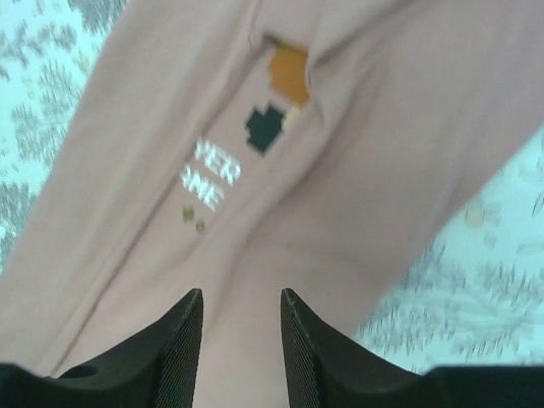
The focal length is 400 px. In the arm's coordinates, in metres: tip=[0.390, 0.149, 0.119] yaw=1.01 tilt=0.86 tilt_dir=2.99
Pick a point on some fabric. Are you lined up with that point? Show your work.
Fabric: at (460, 111)
Going straight down, the gripper lands at: (310, 262)
Offset right in the picture ≈ 0.075 m
Offset up in the picture ≈ 0.082 m
Picture right, in the arm's axes = (cos(yaw), sin(yaw)) = (cos(1.01), sin(1.01)) = (0.532, 0.847)
Picture up, in the arm's axes = (-sin(yaw), cos(yaw)) = (-0.847, 0.532)
Move = offset right · picture right + offset up · picture up = 0.075 · (0.532, 0.847) + 0.082 · (-0.847, 0.532) = (-0.030, 0.107) m
Goal = tip + move = (0.390, 0.149) + (-0.030, 0.107) = (0.360, 0.256) m
Distance to move = √((-0.030)² + 0.107²) = 0.111 m
Lined up (within 0.02 m)? 0.111 ≥ 0.02, so no
